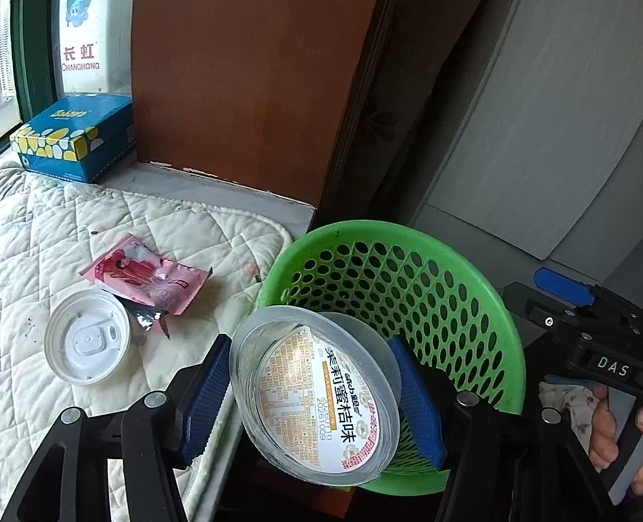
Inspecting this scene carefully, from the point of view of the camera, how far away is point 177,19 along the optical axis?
0.803ft

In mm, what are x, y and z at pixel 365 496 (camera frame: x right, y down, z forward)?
(80, 403, 409)

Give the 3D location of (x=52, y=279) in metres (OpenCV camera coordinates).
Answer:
(-0.298, 0.020, 0.243)

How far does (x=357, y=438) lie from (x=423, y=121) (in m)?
0.70

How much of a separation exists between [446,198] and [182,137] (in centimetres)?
51.1

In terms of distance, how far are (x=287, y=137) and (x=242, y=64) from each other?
0.11 m

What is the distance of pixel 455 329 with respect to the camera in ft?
1.15

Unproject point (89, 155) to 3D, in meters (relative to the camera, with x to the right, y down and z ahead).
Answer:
(-0.324, -0.150, 0.322)

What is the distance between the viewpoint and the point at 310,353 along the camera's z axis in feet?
0.36

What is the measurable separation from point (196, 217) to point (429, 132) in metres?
0.53

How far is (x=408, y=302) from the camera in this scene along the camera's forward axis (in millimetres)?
388

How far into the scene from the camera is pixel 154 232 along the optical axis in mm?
317

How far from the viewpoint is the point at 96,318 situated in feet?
0.76

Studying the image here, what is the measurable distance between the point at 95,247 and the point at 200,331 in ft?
0.57

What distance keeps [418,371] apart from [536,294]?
11.9cm

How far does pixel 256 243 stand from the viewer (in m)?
0.34

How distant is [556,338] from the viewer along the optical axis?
0.439 ft

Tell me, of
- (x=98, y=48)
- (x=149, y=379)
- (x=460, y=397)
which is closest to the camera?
(x=460, y=397)

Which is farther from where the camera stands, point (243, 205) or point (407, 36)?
point (407, 36)

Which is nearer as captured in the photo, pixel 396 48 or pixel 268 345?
pixel 268 345

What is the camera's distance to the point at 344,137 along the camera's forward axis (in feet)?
1.12

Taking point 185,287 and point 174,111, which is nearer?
point 185,287

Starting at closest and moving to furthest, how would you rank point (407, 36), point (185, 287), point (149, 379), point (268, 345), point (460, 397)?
point (460, 397), point (268, 345), point (149, 379), point (185, 287), point (407, 36)
